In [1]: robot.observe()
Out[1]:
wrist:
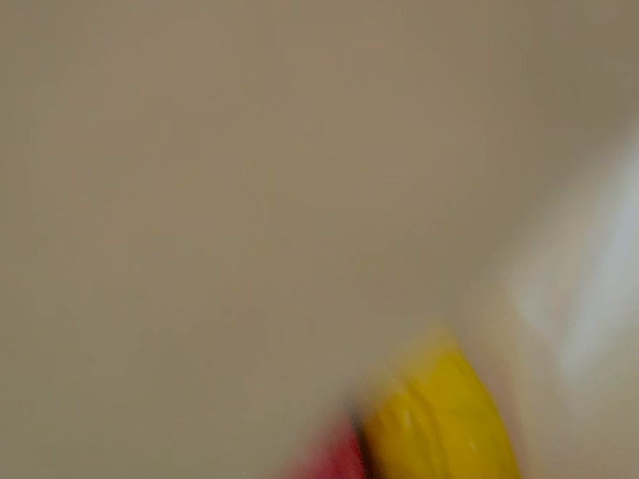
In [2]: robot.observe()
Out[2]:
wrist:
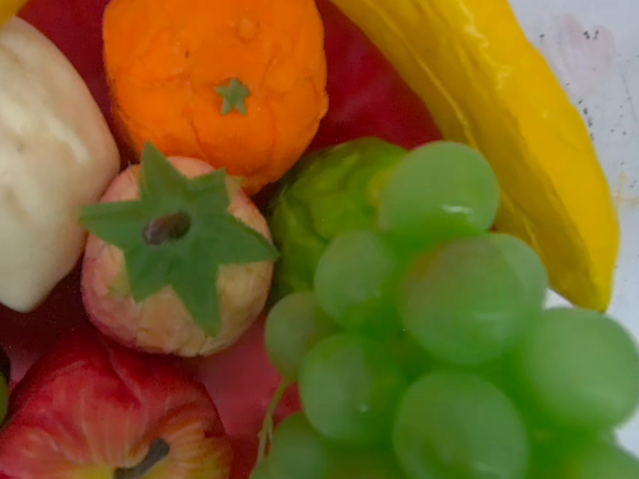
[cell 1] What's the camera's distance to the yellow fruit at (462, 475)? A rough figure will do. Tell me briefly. Roughly 9cm.
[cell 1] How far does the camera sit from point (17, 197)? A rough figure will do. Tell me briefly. Point (17, 197) sits about 12cm away.
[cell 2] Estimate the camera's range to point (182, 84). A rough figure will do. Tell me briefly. It's roughly 12cm from the lens.
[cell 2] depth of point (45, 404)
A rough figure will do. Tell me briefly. 11cm from the camera.
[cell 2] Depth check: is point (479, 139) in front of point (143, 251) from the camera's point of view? No.
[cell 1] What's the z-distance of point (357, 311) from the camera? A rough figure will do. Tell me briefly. It's roughly 13cm from the lens.
